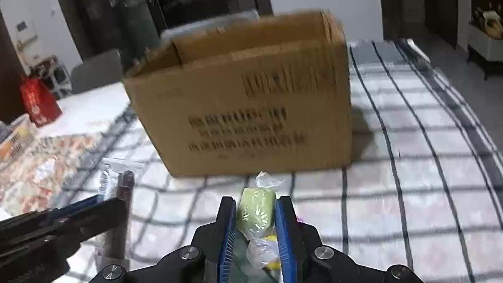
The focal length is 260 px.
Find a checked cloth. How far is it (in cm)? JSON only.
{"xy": [426, 196], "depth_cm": 22.1}
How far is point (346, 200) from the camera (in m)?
0.25
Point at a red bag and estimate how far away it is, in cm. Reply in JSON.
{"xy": [41, 105], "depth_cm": 69.1}
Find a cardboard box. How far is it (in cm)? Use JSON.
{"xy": [247, 98], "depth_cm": 23.8}
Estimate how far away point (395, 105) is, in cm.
35.1
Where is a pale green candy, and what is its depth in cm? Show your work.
Pixel: (257, 201)
Opposite edges: (251, 238), (258, 187)
Size in the image = √((258 - 251)² + (238 - 187)²) = 51 px
Real size ≈ 2.5 cm
Depth = focal length × real size / size in the image = 260 × 2.5 / 51 = 12.7 cm
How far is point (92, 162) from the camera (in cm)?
42.7
